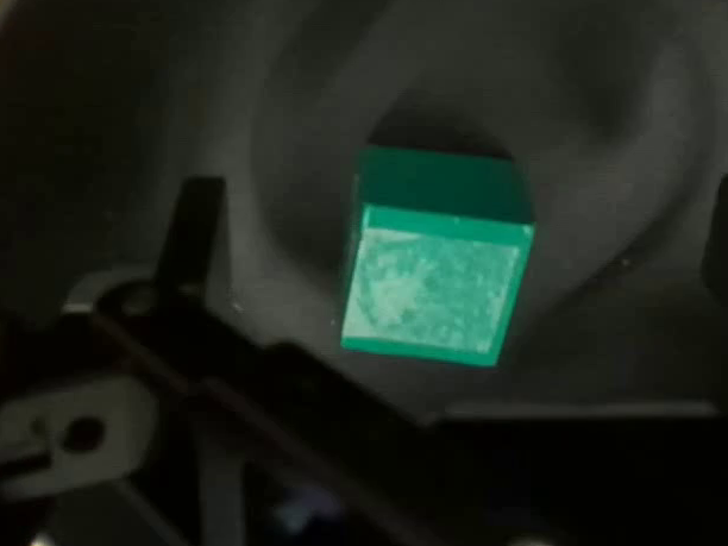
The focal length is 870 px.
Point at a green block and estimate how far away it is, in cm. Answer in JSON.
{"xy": [440, 246], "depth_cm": 15.5}
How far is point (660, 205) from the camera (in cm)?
18.1
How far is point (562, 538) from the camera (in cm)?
7.0
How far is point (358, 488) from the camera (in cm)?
7.6
